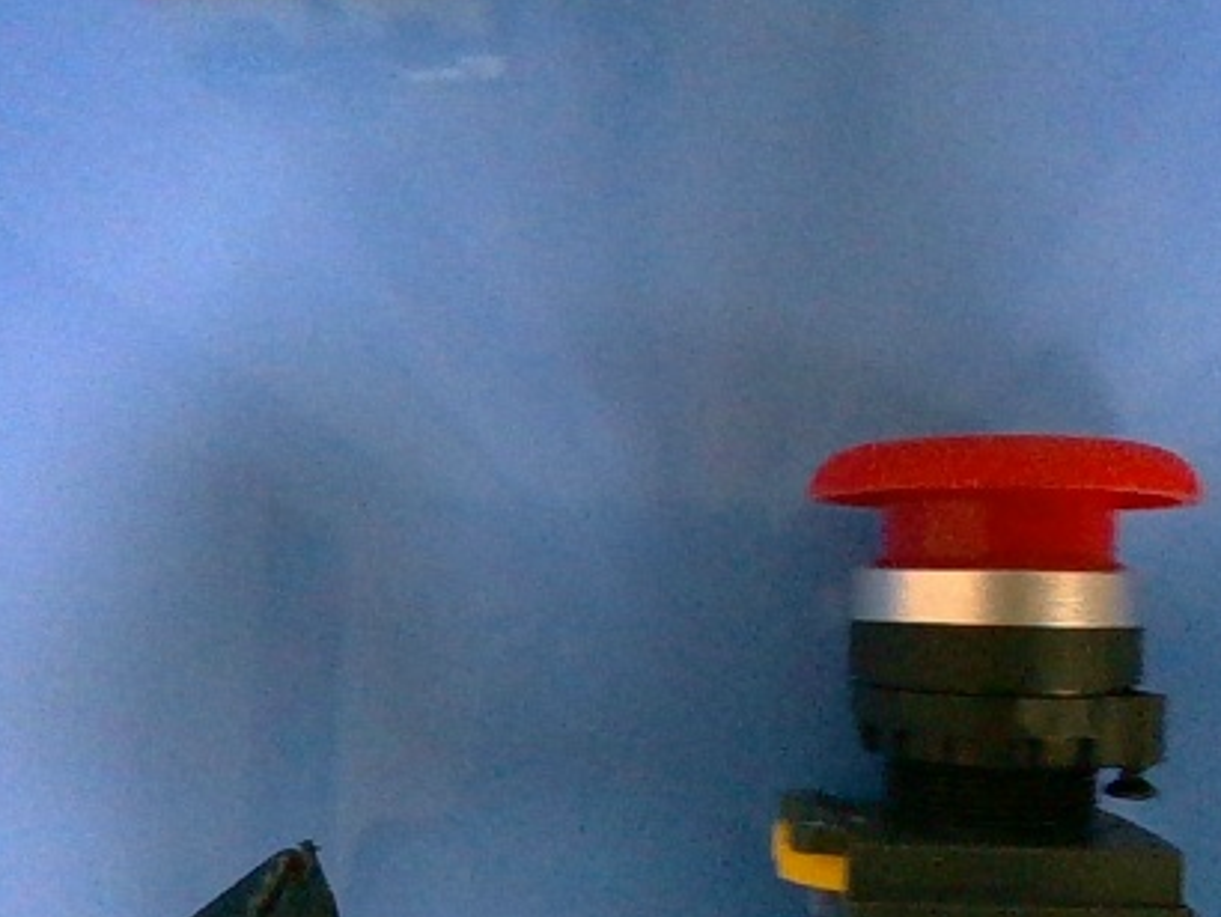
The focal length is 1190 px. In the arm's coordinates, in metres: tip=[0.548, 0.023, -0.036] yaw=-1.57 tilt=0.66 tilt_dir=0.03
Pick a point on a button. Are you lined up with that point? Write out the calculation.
Button: at (1005, 864)
Spot straight below the gripper: (779, 853)
Gap right in the picture ~ 0.020 m
Gap up in the picture ~ 0.000 m
Picture right, in the arm's axes = (cos(yaw), sin(yaw)) = (cos(-1.57), sin(-1.57)) = (0.001, -1.000)
Picture up, in the arm's axes = (-sin(yaw), cos(yaw)) = (1.000, 0.001)
Move = gap right * picture right + gap up * picture up = 0.020 * (0.001, -1.000) + 0.000 * (1.000, 0.001) = (0.000, -0.020) m
Target = tip + move = (0.548, 0.023) + (0.000, -0.020) = (0.548, 0.003) m
Length of the move = sqrt(0.000**2 + (-0.020)**2) = 0.02000 m
Lined up (within 0.02 m)? 0.02000 >= 0.02, so no
